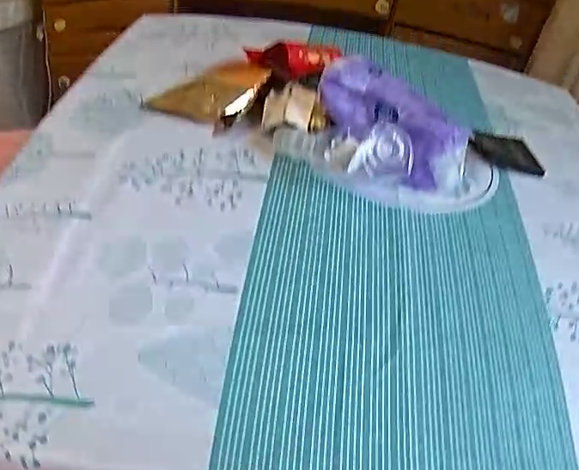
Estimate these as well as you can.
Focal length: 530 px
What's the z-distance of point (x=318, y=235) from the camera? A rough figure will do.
40 cm
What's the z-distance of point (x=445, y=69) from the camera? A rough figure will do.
69 cm
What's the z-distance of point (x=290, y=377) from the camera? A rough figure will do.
31 cm
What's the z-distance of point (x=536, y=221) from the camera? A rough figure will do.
46 cm
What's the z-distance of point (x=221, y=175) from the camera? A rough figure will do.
45 cm
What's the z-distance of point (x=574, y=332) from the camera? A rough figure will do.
36 cm
